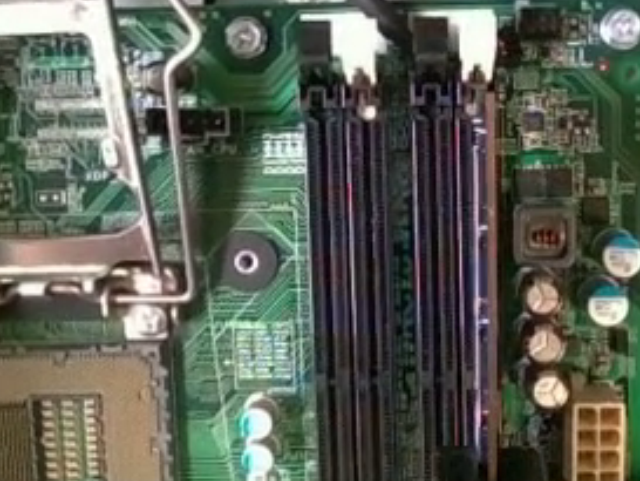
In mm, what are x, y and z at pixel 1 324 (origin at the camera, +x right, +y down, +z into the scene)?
(-62, 17, 191)

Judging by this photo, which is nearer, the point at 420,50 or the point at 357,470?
the point at 420,50

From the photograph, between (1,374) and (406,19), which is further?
(1,374)

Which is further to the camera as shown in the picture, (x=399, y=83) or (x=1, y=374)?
(x=1, y=374)

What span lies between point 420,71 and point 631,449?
8.7 cm

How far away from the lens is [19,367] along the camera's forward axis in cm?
19.1

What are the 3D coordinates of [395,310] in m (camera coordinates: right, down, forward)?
(0.014, 0.013, 0.173)

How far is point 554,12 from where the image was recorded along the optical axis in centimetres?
17.0

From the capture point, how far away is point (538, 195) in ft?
0.57

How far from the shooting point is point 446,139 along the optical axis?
0.17 m

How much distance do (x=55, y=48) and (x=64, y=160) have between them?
2.2cm

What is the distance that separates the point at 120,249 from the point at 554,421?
89 mm

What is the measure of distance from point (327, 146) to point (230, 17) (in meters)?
0.03

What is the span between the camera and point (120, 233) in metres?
0.18

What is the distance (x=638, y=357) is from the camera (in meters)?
0.18

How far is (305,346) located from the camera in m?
0.18

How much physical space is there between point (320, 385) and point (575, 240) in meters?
0.06

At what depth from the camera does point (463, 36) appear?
0.16 m

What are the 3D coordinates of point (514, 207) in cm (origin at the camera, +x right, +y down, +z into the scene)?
(3.7, -0.6, 17.3)

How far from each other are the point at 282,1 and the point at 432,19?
40mm

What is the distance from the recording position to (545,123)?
175mm
